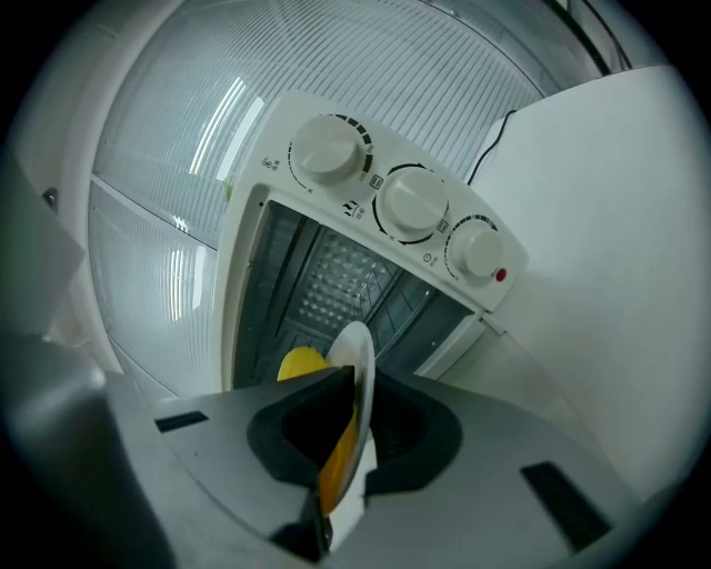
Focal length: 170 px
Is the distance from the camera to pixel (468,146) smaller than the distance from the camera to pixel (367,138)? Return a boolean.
False
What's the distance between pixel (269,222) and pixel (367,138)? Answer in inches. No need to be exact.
4
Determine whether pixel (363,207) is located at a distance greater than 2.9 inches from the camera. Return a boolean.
True
